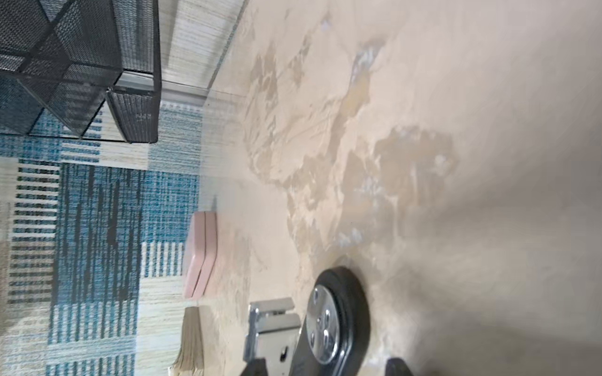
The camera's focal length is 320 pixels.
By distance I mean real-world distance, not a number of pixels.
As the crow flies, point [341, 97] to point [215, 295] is 34.6 cm.
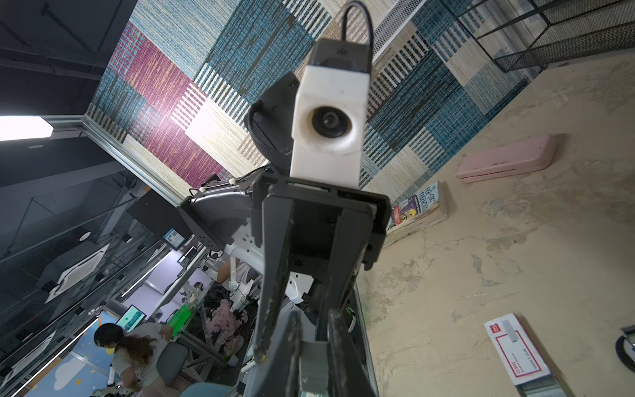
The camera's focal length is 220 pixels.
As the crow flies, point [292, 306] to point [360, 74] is 52.4 cm.
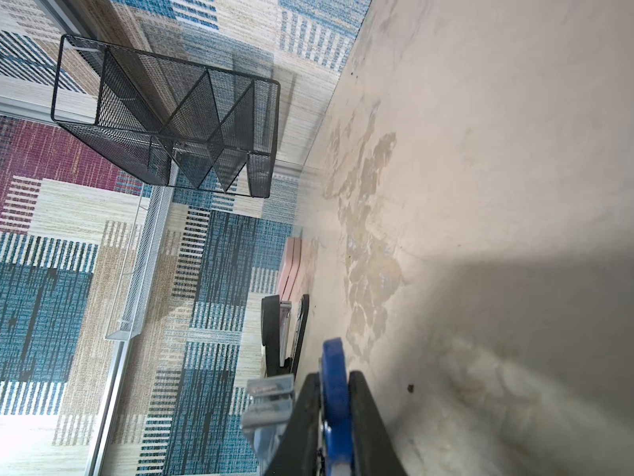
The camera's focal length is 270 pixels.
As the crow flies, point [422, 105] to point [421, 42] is 4.3 cm.
